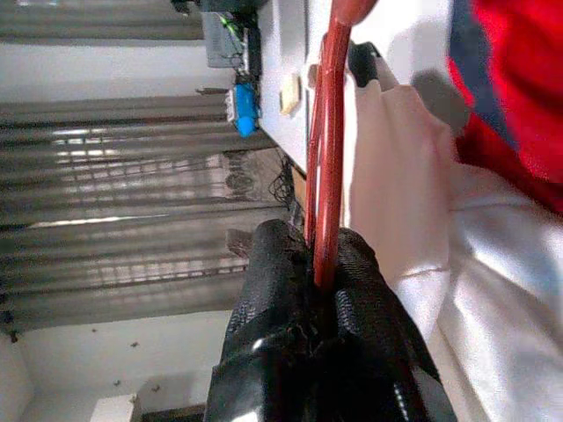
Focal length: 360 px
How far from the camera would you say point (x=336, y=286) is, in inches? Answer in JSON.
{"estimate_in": 2.7}
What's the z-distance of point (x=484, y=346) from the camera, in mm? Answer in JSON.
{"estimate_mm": 164}
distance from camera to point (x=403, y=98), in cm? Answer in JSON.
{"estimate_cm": 19.5}
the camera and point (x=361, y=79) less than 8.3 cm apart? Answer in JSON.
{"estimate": false}
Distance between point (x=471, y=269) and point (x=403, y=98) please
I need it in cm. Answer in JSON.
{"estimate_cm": 9.7}
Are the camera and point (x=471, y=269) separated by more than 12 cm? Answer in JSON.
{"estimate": true}
